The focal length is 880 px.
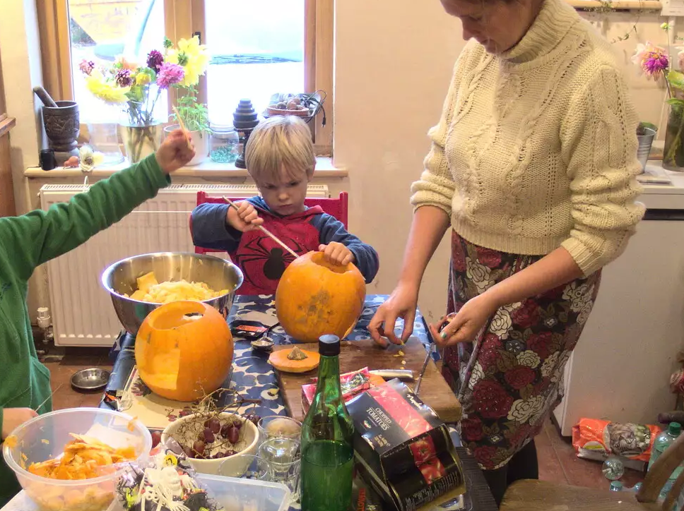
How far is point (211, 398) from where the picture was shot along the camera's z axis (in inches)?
57.3

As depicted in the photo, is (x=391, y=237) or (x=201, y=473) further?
(x=391, y=237)

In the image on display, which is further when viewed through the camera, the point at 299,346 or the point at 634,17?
the point at 634,17

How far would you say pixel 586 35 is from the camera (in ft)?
5.35

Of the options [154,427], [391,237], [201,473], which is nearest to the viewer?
[201,473]

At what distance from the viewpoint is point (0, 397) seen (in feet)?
4.82

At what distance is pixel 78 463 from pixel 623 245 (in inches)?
41.3

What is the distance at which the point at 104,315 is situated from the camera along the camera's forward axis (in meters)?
3.30

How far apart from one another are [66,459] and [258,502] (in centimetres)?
28

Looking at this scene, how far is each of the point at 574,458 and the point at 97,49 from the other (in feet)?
7.43

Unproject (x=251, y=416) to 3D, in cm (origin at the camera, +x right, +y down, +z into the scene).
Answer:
(-14, 26, 138)

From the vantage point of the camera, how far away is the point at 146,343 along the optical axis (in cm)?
143

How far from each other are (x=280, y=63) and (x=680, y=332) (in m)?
1.71

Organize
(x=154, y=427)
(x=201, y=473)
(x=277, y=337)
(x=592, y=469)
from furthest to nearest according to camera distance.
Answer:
1. (x=592, y=469)
2. (x=277, y=337)
3. (x=154, y=427)
4. (x=201, y=473)

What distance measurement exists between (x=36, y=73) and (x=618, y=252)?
2.40 meters

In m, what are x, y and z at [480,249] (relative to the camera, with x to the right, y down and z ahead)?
(0.28, -0.01, 1.79)

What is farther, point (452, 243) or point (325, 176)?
point (325, 176)

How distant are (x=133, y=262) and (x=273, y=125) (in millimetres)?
523

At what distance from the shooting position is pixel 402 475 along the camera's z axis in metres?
1.16

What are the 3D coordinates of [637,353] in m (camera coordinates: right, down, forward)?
(0.92, 0.31, 2.82)

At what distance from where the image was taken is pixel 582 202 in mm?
1617

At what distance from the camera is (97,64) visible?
3.19 metres

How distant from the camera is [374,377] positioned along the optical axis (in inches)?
56.9
